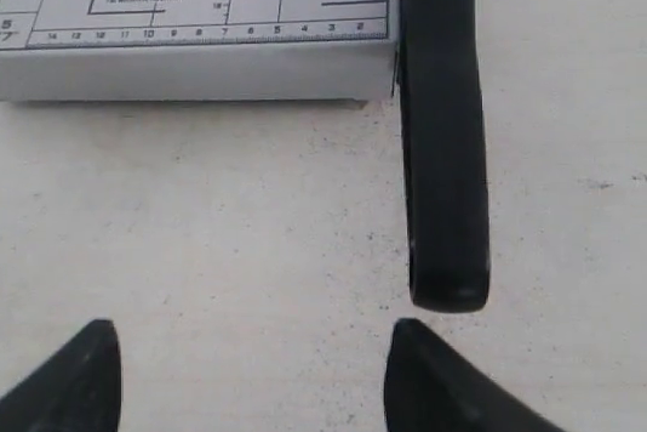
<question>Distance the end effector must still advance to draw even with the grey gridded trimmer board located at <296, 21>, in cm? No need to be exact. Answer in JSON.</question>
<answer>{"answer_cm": 13}</answer>
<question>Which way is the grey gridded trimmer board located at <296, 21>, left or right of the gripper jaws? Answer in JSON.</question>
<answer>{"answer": "right"}</answer>
